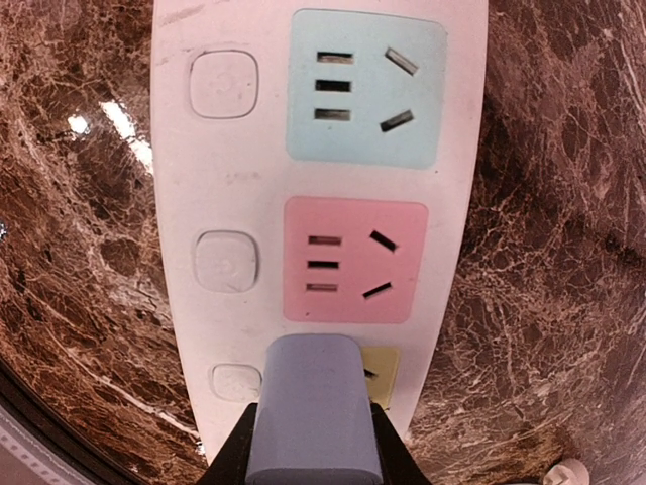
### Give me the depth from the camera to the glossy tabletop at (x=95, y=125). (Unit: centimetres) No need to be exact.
Roughly 10 centimetres

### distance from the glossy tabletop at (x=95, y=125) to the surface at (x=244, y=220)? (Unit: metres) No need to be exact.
Roughly 0.07 metres

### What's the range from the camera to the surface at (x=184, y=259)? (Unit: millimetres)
Roughly 83 millimetres

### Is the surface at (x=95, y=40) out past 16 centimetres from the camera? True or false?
False

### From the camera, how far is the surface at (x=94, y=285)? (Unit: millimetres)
Roughly 119 millimetres

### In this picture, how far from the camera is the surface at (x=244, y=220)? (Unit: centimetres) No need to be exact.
Roughly 8 centimetres

